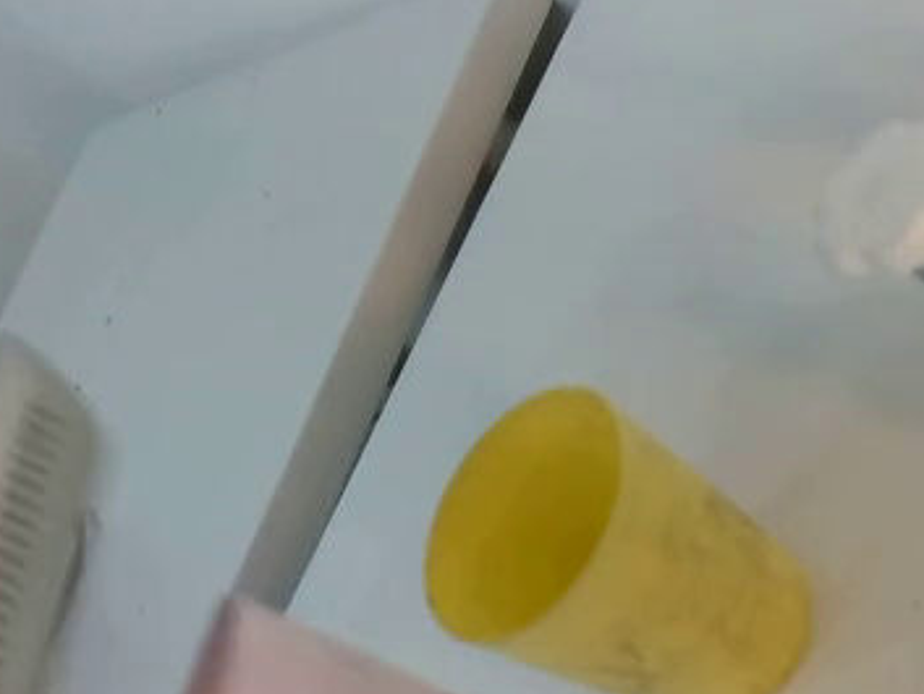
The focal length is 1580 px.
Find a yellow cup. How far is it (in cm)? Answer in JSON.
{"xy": [692, 585], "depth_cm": 41.8}
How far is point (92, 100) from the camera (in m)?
1.35
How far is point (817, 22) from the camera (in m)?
0.58
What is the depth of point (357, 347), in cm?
79.7
